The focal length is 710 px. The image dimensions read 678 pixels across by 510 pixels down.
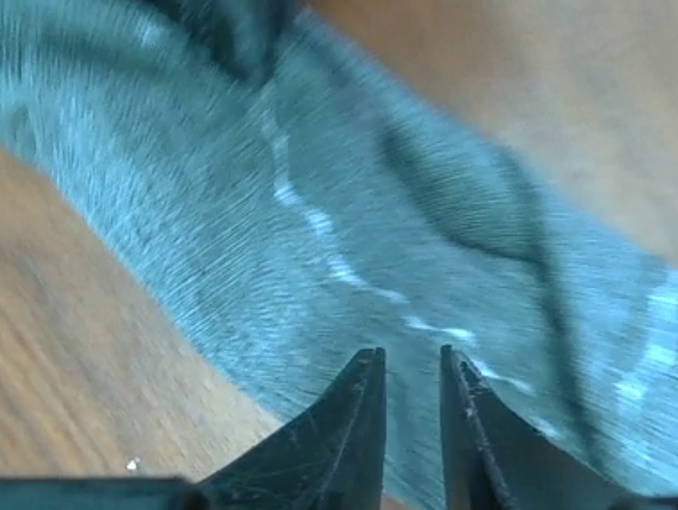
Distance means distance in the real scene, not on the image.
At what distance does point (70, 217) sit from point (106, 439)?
0.06 metres

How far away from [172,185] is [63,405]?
0.248 ft

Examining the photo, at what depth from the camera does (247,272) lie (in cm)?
16.7

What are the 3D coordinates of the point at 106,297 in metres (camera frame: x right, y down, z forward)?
(-0.062, 0.012, 0.195)

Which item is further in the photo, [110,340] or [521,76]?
[110,340]

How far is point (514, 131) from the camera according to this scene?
0.583ft

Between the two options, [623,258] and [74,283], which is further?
[74,283]

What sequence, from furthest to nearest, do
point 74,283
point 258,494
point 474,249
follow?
point 74,283 > point 474,249 > point 258,494

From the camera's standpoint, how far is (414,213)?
164 millimetres

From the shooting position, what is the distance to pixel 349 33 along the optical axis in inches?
7.10

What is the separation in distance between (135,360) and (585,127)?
0.441ft

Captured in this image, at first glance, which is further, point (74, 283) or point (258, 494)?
point (74, 283)

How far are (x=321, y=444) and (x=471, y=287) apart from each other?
0.08 metres

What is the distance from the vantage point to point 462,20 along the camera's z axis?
0.18m

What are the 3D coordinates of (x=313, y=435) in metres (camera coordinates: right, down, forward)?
(-0.003, 0.025, 0.096)

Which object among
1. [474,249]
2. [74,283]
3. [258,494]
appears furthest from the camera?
[74,283]

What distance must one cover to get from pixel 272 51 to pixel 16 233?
87 mm

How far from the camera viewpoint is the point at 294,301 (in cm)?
16.7

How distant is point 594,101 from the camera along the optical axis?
6.87 inches

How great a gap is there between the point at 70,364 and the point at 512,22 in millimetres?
148

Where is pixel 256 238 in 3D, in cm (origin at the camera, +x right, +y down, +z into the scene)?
(-1.9, -0.4, 16.8)

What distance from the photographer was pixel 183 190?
6.63 inches

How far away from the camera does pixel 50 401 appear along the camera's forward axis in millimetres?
201
